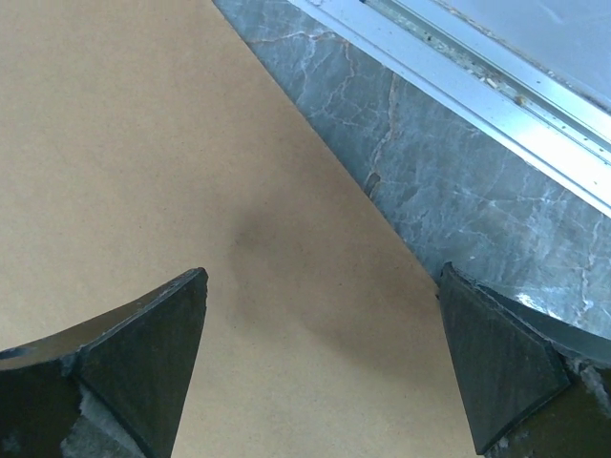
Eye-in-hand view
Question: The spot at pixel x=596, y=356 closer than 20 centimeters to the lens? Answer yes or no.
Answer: Yes.

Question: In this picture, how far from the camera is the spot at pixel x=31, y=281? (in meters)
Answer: 0.203 meters.

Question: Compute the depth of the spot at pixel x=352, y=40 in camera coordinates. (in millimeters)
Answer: Maybe 157 millimeters.

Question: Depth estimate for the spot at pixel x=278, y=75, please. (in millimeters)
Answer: Its depth is about 166 millimeters.

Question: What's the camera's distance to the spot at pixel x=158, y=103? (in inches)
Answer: Maybe 7.1 inches.

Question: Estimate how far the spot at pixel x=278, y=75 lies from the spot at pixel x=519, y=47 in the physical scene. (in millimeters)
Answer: ~89 millimeters

